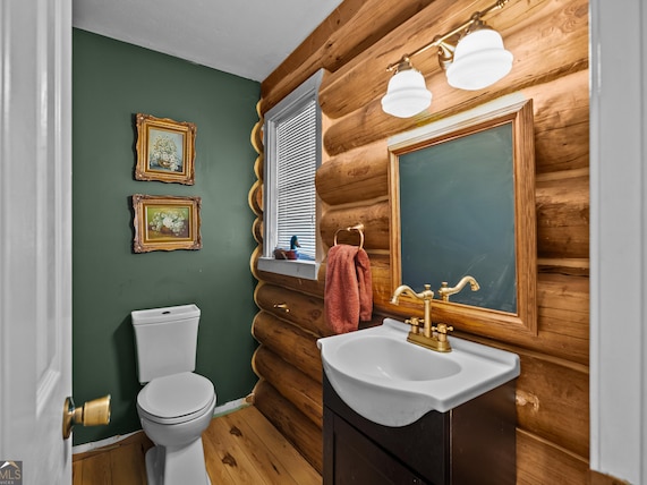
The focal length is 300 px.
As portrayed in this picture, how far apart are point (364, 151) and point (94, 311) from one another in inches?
80.8

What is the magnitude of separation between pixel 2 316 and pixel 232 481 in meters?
1.98

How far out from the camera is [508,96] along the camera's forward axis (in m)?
1.08

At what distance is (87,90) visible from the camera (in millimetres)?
1952

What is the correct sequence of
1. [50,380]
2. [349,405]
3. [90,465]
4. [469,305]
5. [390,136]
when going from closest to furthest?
[50,380]
[349,405]
[469,305]
[390,136]
[90,465]

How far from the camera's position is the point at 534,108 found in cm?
102

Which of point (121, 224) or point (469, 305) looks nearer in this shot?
point (469, 305)

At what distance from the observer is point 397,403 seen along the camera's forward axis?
879 mm

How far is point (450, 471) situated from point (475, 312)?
552 mm

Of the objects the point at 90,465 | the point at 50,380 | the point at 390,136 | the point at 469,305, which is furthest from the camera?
the point at 90,465

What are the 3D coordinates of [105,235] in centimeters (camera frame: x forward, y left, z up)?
(202, 151, 5)

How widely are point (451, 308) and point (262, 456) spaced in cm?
163

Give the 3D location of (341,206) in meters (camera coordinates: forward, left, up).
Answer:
(1.88, -0.11, 0.22)

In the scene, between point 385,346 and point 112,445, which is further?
point 112,445

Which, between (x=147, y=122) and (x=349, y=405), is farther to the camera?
(x=147, y=122)

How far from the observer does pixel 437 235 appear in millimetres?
1324

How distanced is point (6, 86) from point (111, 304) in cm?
216

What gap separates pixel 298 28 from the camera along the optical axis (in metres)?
2.00

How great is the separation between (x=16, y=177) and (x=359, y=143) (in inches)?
60.8

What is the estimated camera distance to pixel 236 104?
253cm

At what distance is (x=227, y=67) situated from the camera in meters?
2.41

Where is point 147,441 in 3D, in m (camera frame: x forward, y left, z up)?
(2.10, 1.26, -1.42)

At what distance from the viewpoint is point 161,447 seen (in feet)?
5.72
